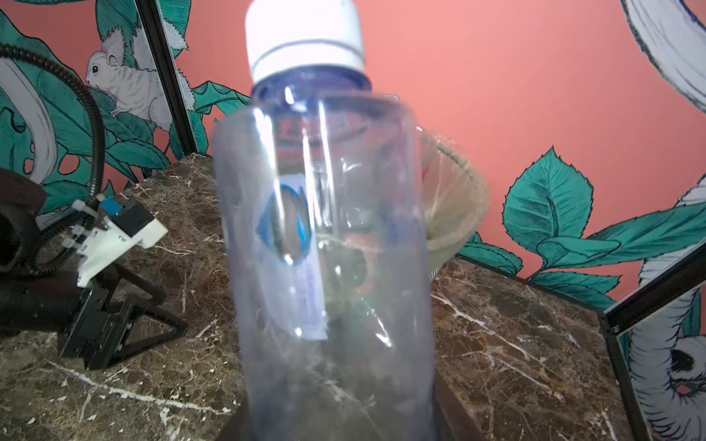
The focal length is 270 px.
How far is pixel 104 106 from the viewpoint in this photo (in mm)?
614

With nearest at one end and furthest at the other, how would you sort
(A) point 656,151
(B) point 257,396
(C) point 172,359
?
(B) point 257,396
(C) point 172,359
(A) point 656,151

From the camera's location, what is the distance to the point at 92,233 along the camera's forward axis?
0.886ft

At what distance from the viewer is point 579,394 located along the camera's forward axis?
0.445 m

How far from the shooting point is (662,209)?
468mm

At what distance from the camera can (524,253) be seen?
2.005 ft

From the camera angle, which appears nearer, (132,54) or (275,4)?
(275,4)

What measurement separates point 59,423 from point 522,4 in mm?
840

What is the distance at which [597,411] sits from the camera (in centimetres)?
43.0

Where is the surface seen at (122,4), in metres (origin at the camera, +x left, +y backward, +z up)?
(0.509, -0.591, 0.447)

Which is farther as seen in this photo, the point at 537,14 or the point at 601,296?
the point at 601,296

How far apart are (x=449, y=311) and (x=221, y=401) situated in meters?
0.415

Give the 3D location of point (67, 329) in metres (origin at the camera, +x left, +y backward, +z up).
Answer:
(0.277, -0.249, -0.099)

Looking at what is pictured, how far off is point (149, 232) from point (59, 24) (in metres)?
0.538

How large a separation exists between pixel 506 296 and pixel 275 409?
62.5cm

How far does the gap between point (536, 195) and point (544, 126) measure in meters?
0.128

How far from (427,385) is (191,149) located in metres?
0.962

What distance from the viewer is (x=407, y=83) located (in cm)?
52.4

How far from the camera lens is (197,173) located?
0.733 metres

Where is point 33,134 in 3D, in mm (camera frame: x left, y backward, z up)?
(629, -516, 159)

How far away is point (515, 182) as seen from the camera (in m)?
0.542

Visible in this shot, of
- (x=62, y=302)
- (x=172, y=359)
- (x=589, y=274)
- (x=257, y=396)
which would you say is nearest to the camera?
(x=257, y=396)

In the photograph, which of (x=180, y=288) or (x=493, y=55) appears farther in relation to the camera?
(x=180, y=288)
